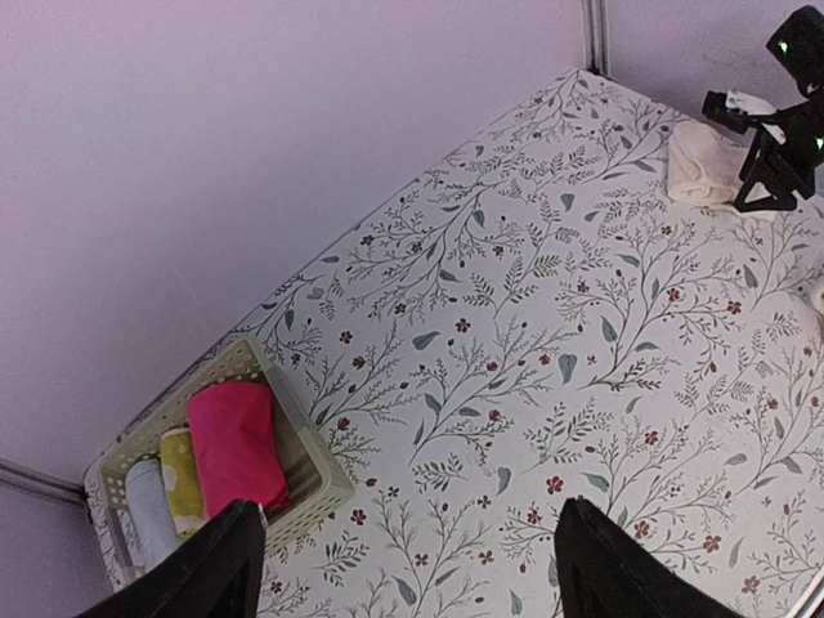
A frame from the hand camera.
[request] Which way should the end effector shift to line up with the towel near (184, 496), left or right?
(A) left
(B) right
[reply] (A) left
[request] Depth reading at the cloth near (229, 415)?
(A) 15.0 centimeters
(B) 43.9 centimeters
(C) 25.7 centimeters
[reply] (B) 43.9 centimeters
[request] In this picture, the cloth near (229, 415) is left of the gripper or right?
(A) left
(B) right
[reply] (A) left
[request] How far away is the perforated basket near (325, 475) from the hand's fingertips?
(A) 29.1 centimeters
(B) 8.1 centimeters
(C) 15.4 centimeters
[reply] (A) 29.1 centimeters
[request] tcp to the towel near (184, 496) along the approach axis, how far
(A) 14.1 centimeters
(B) 21.9 centimeters
(C) 9.1 centimeters
(D) 5.9 centimeters
[reply] (B) 21.9 centimeters
